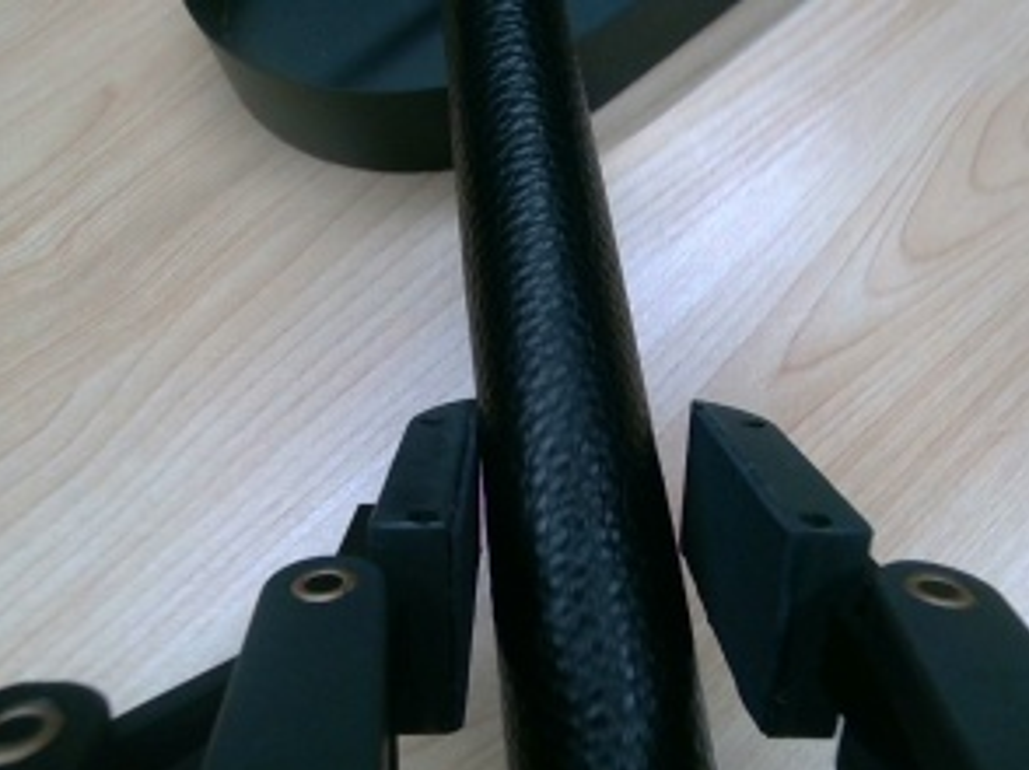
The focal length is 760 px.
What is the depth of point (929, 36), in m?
0.221
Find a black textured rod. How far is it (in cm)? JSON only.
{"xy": [607, 726], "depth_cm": 7.7}
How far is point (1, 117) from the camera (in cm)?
25.5
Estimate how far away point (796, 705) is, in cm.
7.9
